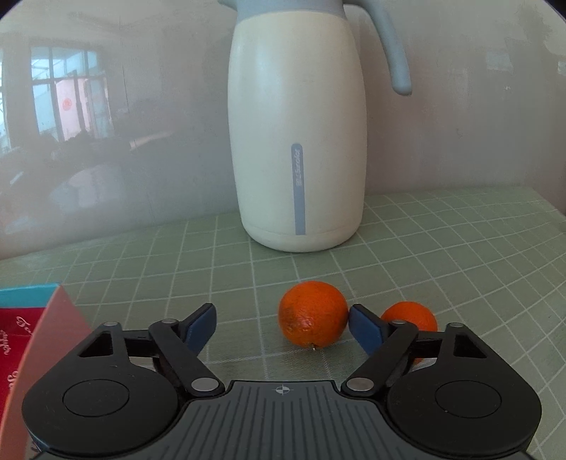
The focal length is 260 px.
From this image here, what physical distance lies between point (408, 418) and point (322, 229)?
0.617ft

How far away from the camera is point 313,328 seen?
0.138 meters

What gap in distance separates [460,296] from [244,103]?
23.4cm

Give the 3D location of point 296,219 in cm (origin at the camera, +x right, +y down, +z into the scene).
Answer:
(1.2, -2.1, 21.8)

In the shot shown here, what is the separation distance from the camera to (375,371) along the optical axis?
66 mm

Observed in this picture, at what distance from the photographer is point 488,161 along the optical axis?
34.8 centimetres

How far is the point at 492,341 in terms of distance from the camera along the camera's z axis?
13.7 centimetres

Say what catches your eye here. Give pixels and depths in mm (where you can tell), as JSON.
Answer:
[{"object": "green gridded tabletop", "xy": [442, 247], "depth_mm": 231}, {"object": "red gift box", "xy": [32, 339]}, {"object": "cream thermal flask", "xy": [297, 141], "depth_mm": 187}]

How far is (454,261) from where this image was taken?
8.38 inches

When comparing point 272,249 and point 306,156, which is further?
point 272,249

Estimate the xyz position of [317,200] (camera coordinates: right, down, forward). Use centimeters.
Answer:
(2.8, -3.5, 21.1)

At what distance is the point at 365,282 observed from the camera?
204 millimetres

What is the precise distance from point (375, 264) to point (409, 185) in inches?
7.93

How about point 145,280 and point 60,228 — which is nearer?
point 145,280

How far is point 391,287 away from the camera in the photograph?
0.196 m

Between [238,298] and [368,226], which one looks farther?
[368,226]

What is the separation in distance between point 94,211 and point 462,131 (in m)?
0.571

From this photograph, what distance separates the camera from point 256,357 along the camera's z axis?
0.513 ft
